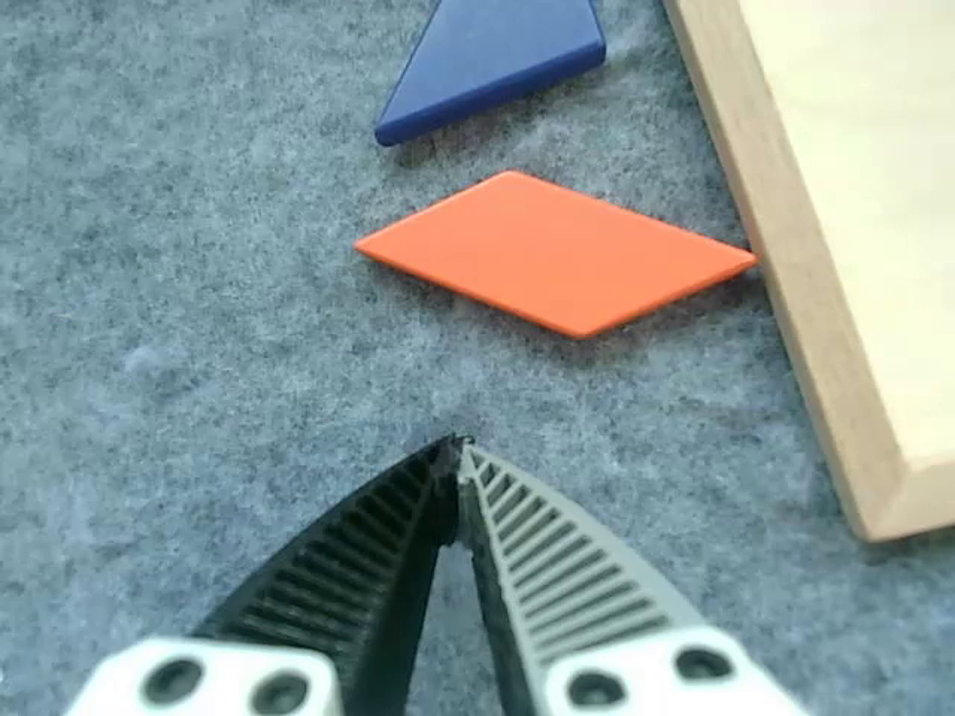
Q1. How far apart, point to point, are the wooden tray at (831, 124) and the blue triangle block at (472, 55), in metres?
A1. about 0.067 m

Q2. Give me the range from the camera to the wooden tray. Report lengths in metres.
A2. about 0.123 m

